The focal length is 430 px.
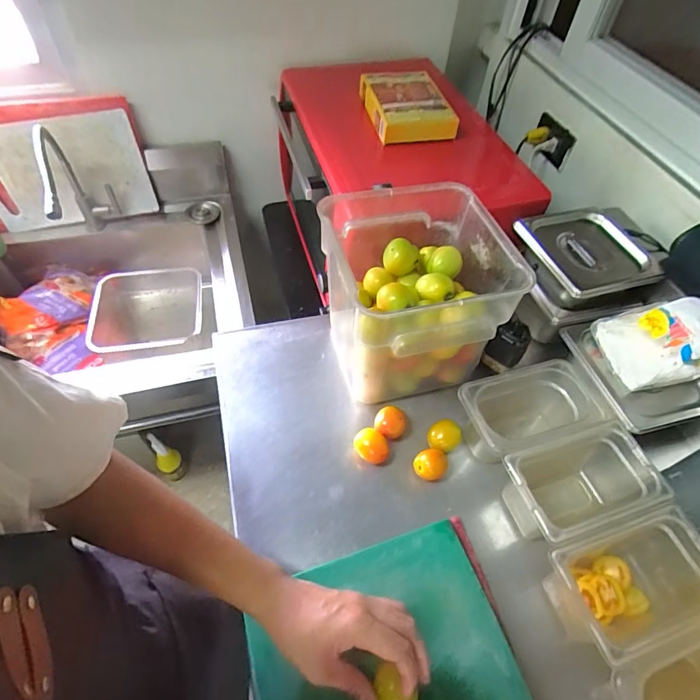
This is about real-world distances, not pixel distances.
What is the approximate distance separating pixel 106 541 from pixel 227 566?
4.46 inches

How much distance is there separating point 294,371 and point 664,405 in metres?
0.520

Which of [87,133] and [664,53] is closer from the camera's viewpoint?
[87,133]

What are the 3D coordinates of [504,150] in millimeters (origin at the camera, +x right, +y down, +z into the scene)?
(383, -493, 1071)

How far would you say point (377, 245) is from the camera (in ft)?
2.114

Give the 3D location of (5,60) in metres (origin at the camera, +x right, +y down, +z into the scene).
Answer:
(-0.787, -0.662, 0.991)

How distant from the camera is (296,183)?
116.5 cm

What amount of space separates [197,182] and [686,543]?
119.2 centimetres

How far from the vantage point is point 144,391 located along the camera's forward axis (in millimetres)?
828

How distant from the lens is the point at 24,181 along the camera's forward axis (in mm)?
967

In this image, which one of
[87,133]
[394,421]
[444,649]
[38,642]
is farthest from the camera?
[87,133]

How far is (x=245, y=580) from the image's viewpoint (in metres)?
0.421

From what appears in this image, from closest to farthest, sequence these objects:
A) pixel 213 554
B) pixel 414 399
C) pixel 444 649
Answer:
pixel 213 554 < pixel 444 649 < pixel 414 399

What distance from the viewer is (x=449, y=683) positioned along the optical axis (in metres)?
0.445

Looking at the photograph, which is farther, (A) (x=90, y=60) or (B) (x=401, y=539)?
(A) (x=90, y=60)

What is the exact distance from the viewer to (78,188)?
994mm

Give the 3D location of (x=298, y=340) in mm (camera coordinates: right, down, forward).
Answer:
(-84, -16, 712)

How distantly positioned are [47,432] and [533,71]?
3.802 ft

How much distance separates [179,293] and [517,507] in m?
0.859

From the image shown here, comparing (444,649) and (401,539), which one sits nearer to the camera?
(444,649)

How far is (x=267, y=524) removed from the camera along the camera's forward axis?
1.774 feet

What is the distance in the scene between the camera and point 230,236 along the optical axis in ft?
3.655

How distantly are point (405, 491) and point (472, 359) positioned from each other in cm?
21.0
